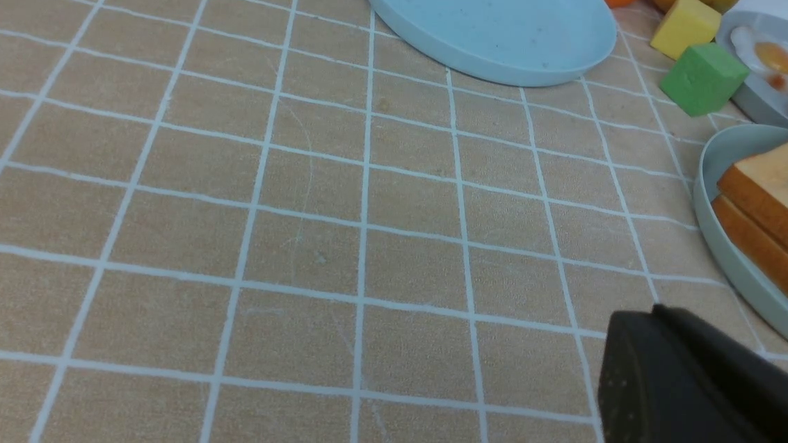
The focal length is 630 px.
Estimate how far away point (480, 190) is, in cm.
31.5
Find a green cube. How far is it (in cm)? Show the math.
Position in the image: (705, 76)
Edges: (681, 107), (726, 50)
Apparent span = √((726 − 681)² + (107 − 50)²) = 73 px
Physical span ≈ 4.7 cm
Depth = focal length × physical span / apparent span = 630 × 4.7 / 73 = 40.6 cm
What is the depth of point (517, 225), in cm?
30.5
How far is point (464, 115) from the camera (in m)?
0.355
